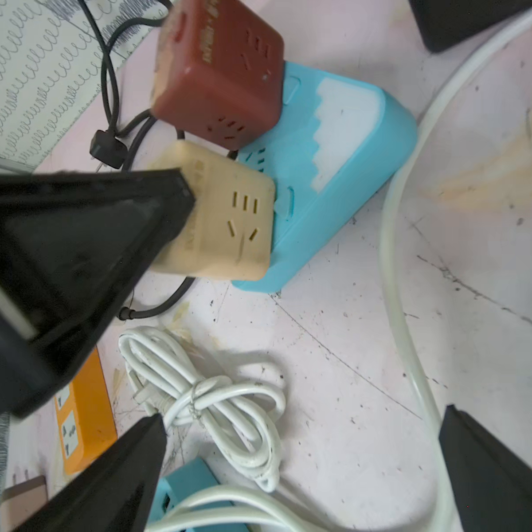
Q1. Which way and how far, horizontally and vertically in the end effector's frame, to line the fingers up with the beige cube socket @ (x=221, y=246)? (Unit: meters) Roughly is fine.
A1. left by 0.04 m, up by 0.03 m

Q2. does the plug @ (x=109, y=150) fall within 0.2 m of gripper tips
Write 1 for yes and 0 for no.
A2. 0

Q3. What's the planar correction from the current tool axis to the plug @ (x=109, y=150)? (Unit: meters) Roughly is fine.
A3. left by 0.22 m, up by 0.04 m

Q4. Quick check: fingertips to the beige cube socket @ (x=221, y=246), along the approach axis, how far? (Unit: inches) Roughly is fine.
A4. approx. 3 in

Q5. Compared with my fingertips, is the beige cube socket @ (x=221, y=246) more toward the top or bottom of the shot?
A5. top

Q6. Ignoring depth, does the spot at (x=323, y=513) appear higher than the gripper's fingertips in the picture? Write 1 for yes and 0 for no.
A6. 0

